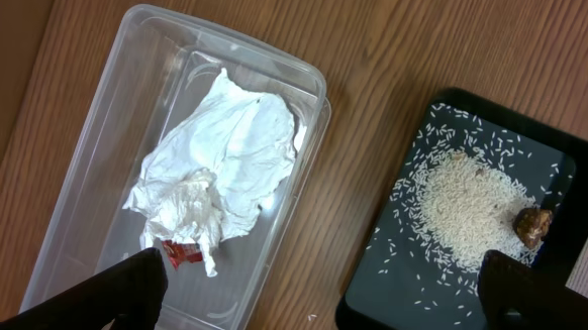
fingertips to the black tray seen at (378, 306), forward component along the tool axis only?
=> 18.6 cm
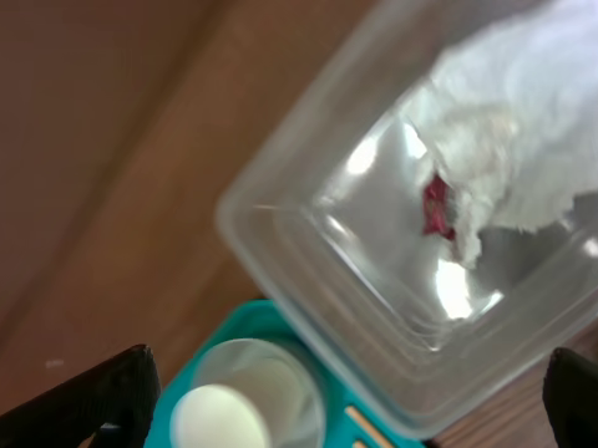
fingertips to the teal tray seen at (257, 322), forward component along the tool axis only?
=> 23.1 cm
